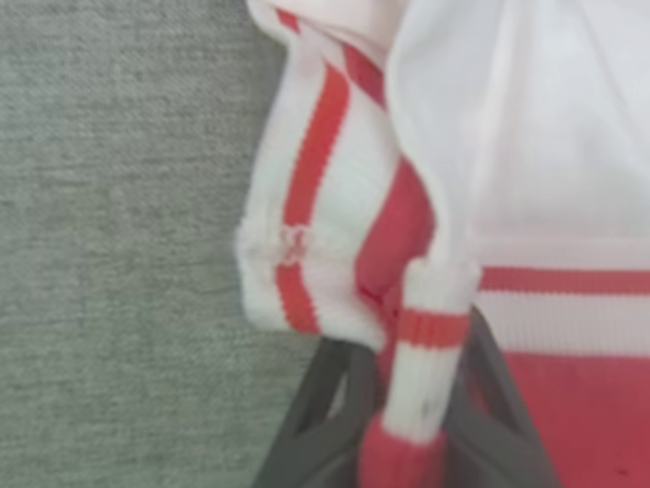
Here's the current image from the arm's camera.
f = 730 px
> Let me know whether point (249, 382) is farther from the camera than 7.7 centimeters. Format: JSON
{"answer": true}
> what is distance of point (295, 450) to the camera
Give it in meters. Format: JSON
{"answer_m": 0.076}
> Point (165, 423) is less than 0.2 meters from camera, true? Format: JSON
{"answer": true}
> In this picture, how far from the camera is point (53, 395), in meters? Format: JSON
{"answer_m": 0.128}
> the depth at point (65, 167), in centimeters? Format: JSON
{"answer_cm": 13.2}
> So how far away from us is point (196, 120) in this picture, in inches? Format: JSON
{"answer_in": 5.3}
